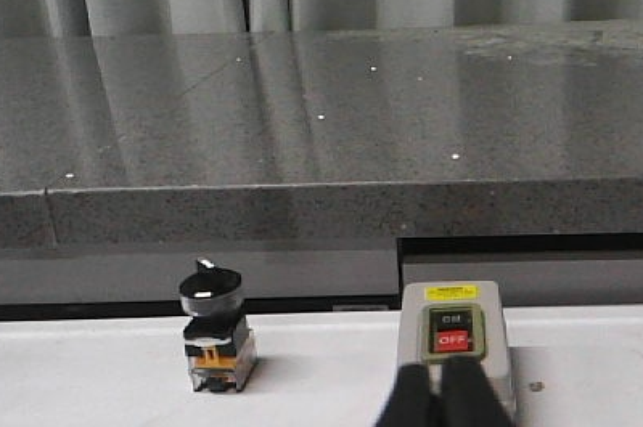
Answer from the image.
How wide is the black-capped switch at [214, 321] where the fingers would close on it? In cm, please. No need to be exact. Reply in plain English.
Edge to edge, the black-capped switch at [214, 321] spans 3 centimeters.

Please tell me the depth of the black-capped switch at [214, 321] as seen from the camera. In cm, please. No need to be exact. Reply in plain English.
The black-capped switch at [214, 321] is at a depth of 44 centimeters.

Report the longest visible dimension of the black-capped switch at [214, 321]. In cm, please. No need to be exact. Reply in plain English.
The object referred to as the black-capped switch at [214, 321] is roughly 7 centimeters long.

